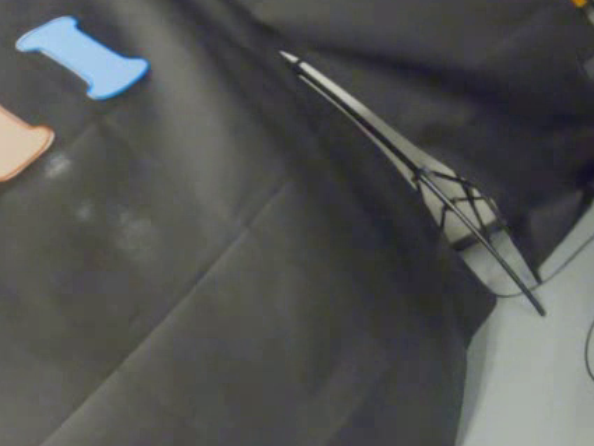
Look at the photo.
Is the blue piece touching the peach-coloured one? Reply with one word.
No

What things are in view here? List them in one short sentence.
There is a blue piece with flared ends, part of a peach-coloured piece, a long pointed grey and black gripper part, a dark cloth and a pale surface.

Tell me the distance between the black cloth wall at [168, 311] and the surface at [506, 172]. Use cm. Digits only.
91

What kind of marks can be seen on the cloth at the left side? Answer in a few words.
pale, whitish smudges

